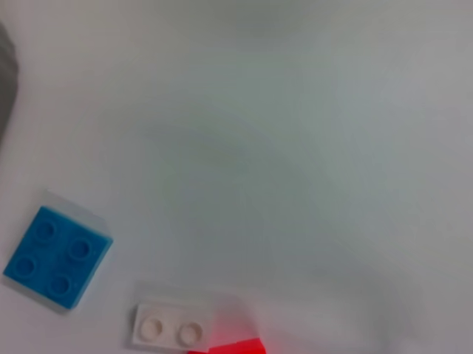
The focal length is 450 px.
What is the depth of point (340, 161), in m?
0.20
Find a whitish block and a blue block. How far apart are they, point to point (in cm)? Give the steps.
Whitish block: pixel (173, 327), depth: about 18.2 cm
Blue block: pixel (58, 257), depth: about 18.2 cm
Offset in the image plane: about 5.4 cm
Depth offset = 18.2 - 18.2 = 0.0 cm
Distance = sqrt(offset in the image plane^2 + depth offset^2) = sqrt(5.4^2 + 0.0^2) = 5.4 cm
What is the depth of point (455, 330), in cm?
19.8
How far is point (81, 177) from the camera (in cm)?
19.6
